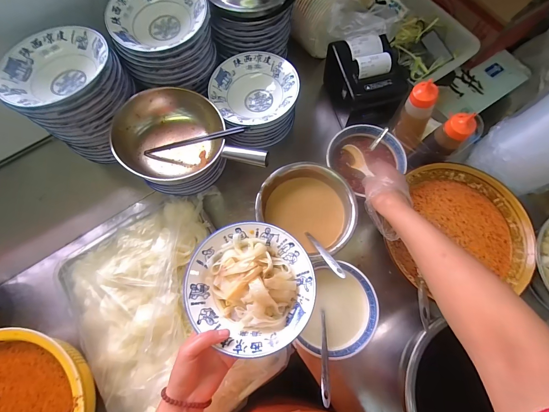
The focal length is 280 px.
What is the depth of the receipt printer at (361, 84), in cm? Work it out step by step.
Endpoints: (369, 35), (369, 124)
Actual span ≈ 22.5 cm
Span in the image = 124 - 35 = 89 px
Distance = focal length × actual span / span in the image = 280 × 22.5 / 89 = 70.8 cm
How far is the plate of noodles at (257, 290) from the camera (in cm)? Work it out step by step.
Endpoints: (249, 221), (249, 358)
Actual span ≈ 21.4 cm
Span in the image = 358 - 221 = 137 px
Distance = focal length × actual span / span in the image = 280 × 21.4 / 137 = 43.7 cm
